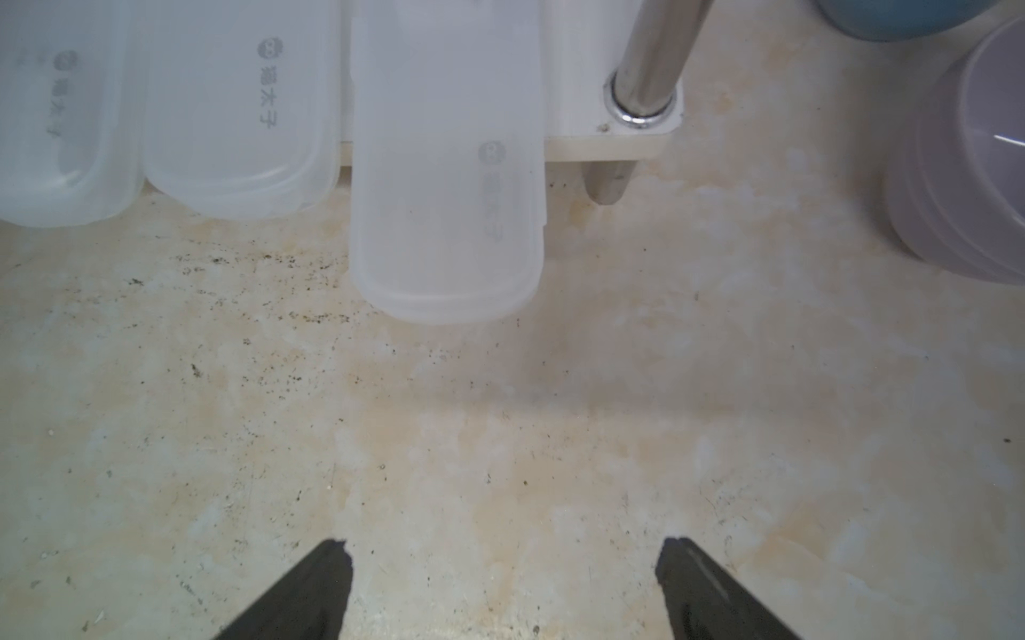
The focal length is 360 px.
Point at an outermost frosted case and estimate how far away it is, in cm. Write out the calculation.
Position in the image: (446, 238)
Endpoints: (353, 162), (543, 162)
Apparent size = 543 - 353 = 190 px
Real size ≈ 7.5 cm
Distance = focal length × real size / apparent size = 360 × 7.5 / 190 = 14.2 cm
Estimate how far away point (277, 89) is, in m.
0.145
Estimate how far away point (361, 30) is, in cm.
15.5
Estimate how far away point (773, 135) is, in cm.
21.6
